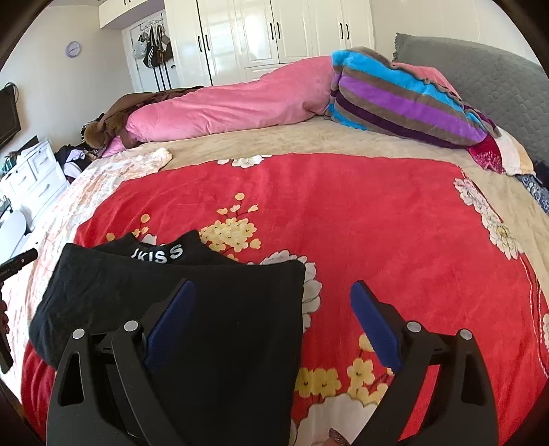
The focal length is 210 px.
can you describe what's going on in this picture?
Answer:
a black piece of clothing is laid out on a bed covered with a red floral cloth, and two dark gripper arms with blue pads reach in from the bottom. folded and bunched-up bedding in pink and colorful stripes sits toward the back. behind the bed there are tall white cupboards, and a white drawer unit stands off to the left.
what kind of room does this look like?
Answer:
it looks like a bedroom, with a big bed in front of white cupboards.
Tell me how far it is between the point seen at (213,308) and the striped blanket seen at (405,100). In cm, please. Leave out the unit.
Answer:
62.4
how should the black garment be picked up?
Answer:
pinch it gently by an edge or corner and lift slowly so the cloth under it doesn't get dragged along.
How far is the red blanket seen at (360,213) away from the point seen at (156,254)? In cm, please. Leave out the unit.
Answer:
28.7
Which is nearer to the camera, would you say: the red blanket seen at (360,213) or the spot at (137,202)?
Answer:
red blanket seen at (360,213)
Tell me the distance between the camera and the point seen at (213,308). In cm, please. Leave out the unit.
Answer:
18.0
